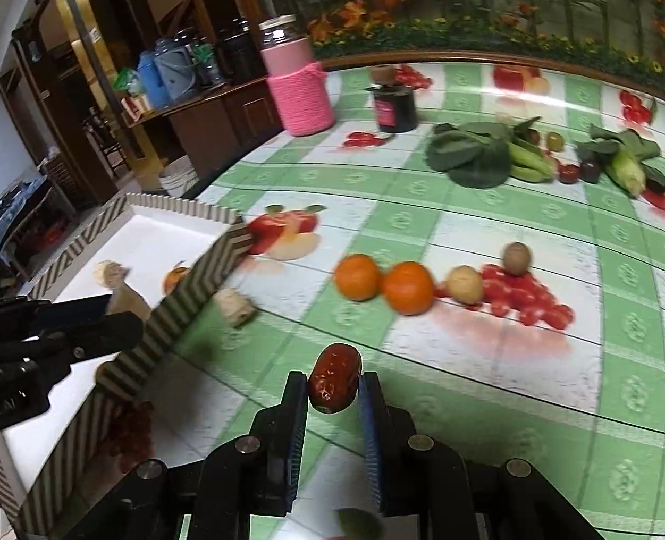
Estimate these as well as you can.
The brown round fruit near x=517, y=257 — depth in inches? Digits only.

7.3

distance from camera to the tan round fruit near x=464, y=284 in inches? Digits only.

7.1

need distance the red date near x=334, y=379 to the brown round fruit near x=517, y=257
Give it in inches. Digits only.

5.8

